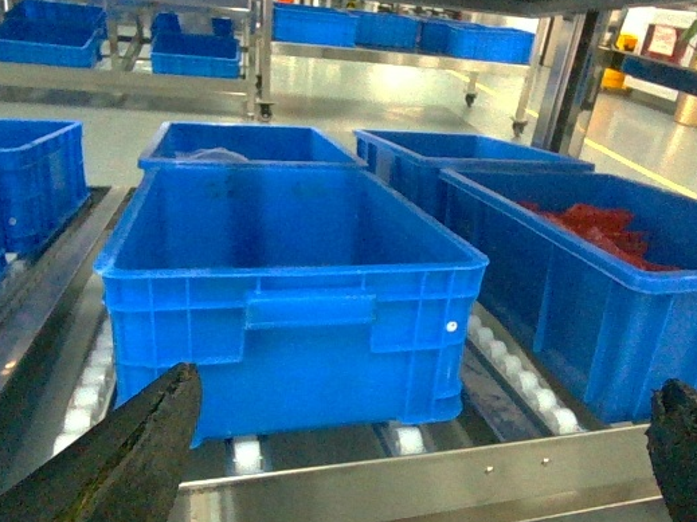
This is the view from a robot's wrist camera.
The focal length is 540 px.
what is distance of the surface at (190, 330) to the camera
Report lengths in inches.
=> 16.6 inches.
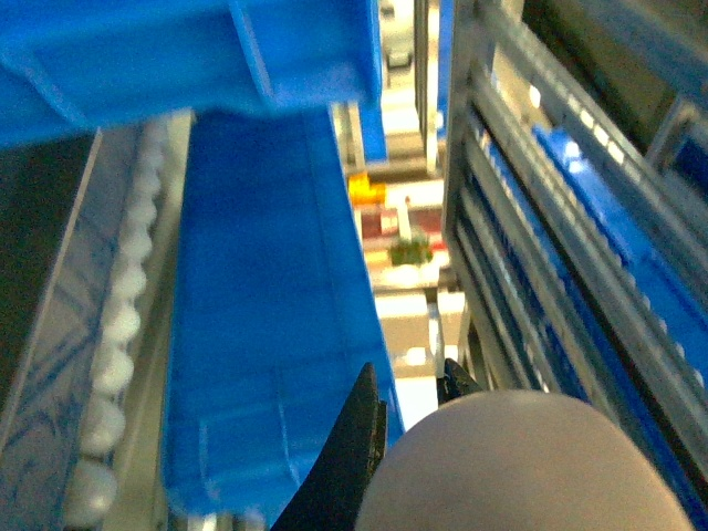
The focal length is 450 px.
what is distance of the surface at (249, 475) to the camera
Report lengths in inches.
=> 11.2 inches.
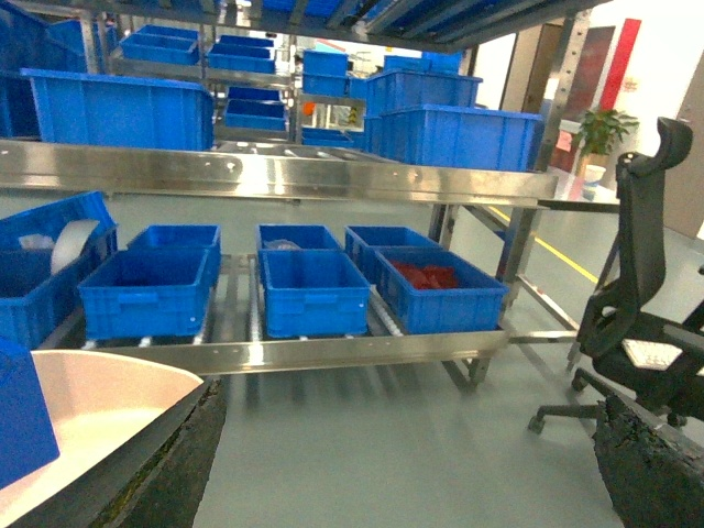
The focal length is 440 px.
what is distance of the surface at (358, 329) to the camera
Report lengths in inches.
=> 58.3 inches.
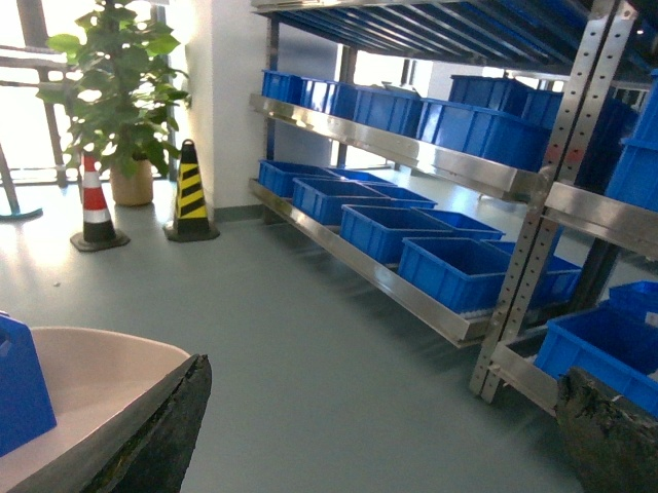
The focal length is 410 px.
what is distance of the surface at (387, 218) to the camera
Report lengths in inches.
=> 86.0 inches.
